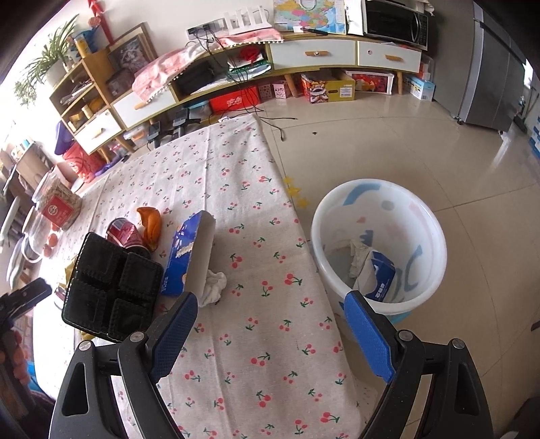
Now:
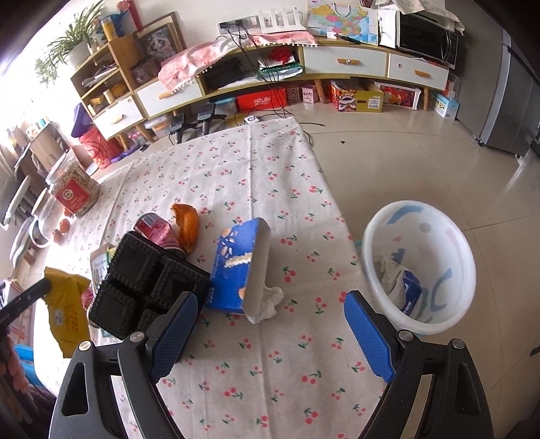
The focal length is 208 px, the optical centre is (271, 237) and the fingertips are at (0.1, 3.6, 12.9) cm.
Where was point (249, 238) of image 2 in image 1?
[193, 230]
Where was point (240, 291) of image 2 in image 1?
[183, 277]
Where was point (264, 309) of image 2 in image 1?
[209, 293]
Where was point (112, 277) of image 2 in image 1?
[83, 273]
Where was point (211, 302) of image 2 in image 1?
[165, 289]
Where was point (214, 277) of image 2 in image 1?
[168, 267]
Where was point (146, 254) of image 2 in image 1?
[110, 250]
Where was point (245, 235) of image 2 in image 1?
[193, 227]
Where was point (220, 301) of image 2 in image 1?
[170, 288]
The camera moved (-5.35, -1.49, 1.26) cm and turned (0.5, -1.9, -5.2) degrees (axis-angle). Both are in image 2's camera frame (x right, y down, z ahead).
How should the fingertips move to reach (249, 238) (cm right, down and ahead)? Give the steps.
Same point in image 1: (193, 230)
Lens distortion: too large to triangulate
Depth ≈ 19.9 cm
Right of the camera = (x - centre x) × depth / focal length = (249 - 271) × 19.9 / 208 = -2.1 cm
Down from the camera = (y - centre y) × depth / focal length = (238 - 237) × 19.9 / 208 = 0.1 cm
From the fingertips = (right, down, depth) - fingertips = (-2.1, 0.1, 19.9) - (0.1, 3.6, 12.9) = (-2.2, -3.5, 7.0) cm
Between the fingers? no
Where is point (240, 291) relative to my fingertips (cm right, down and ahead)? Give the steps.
Same point in image 1: (183, 277)
Lens distortion: too large to triangulate
Depth ≈ 17.1 cm
Right of the camera ≈ -2.6 cm
Down from the camera ≈ 4.6 cm
From the fingertips = (right, down, depth) - fingertips = (-2.6, 4.6, 17.1) - (0.1, 3.6, 12.9) = (-2.7, 1.0, 4.2) cm
Between the fingers? no
